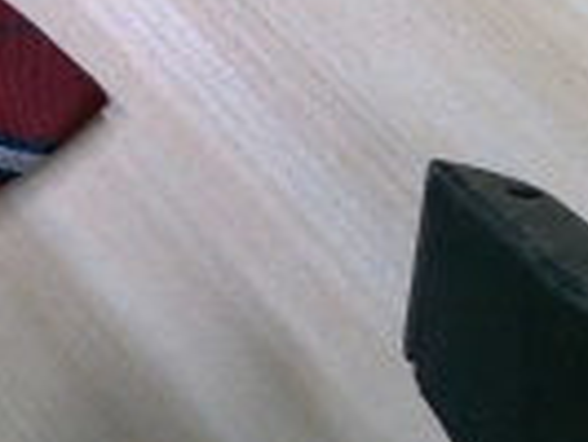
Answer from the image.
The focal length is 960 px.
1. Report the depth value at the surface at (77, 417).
128 mm.
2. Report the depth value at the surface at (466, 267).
91 mm.
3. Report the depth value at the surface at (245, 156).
143 mm.
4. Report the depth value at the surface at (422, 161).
148 mm.
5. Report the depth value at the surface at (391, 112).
150 mm.
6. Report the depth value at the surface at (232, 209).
140 mm.
